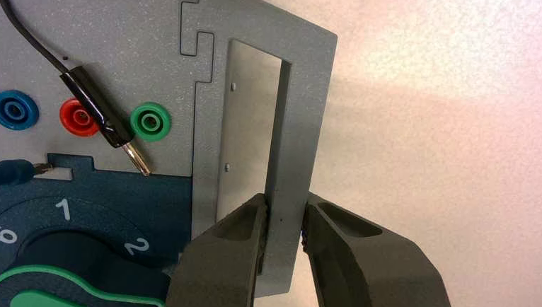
Tell me: the surface at (395,218) or the surface at (159,96), which is nearer the camera? Answer: The surface at (159,96).
Say whether the surface at (170,25) is located less than 17 centimeters from the camera that shot this. Answer: Yes.
How far apart are the surface at (395,218) and the surface at (68,122) in real space, point to point? Answer: 21.9 centimeters.
What's the depth to the surface at (68,122)? Answer: 10.1 centimeters.
